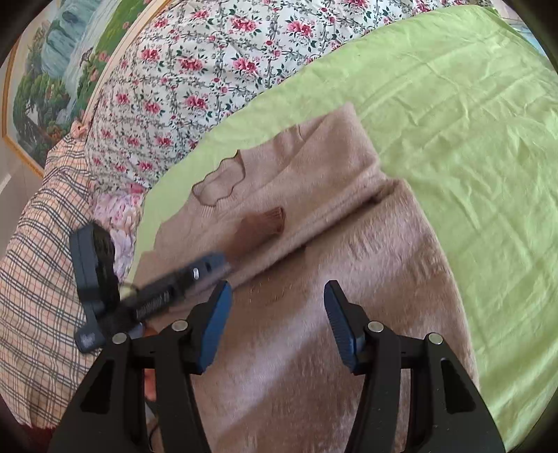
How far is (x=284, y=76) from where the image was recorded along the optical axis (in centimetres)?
36.4

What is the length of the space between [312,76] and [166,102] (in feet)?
1.094

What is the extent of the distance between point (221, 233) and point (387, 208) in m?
0.219

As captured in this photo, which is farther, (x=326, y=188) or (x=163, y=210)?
(x=163, y=210)

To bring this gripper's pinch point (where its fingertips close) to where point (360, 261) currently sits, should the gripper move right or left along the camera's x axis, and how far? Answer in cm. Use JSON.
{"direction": "right", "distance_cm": 5.4}

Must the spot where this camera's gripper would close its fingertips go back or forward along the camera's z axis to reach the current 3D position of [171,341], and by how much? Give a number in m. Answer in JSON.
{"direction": "back", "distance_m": 0.063}

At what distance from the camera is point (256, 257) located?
0.217 meters

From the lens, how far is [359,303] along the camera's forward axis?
12.7 cm

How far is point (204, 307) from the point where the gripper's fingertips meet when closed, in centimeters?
5.1

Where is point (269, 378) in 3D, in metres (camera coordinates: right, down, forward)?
(-0.006, 0.112, 0.137)

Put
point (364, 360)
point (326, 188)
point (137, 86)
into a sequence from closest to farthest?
point (364, 360), point (326, 188), point (137, 86)

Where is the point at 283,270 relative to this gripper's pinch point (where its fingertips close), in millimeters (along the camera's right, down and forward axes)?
(5, -1, 67)

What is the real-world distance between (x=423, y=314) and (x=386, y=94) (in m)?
0.270

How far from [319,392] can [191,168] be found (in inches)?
20.17

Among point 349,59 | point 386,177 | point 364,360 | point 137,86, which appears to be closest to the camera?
point 364,360

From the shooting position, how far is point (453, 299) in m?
0.088

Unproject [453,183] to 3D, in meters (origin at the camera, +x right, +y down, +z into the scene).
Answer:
(0.144, -0.039, 0.129)

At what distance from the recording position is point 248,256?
22.4cm

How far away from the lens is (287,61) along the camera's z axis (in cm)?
34.1

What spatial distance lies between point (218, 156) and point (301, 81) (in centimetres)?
22.9

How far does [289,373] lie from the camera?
13.1 centimetres

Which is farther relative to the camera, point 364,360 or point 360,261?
point 360,261

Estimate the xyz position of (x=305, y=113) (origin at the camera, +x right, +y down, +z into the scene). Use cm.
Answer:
(4.6, -19.2, 31.2)

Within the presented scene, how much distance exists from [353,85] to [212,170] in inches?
12.37

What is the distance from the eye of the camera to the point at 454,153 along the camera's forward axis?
5.32 inches

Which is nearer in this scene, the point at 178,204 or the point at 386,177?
the point at 386,177

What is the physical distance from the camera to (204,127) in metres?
0.465
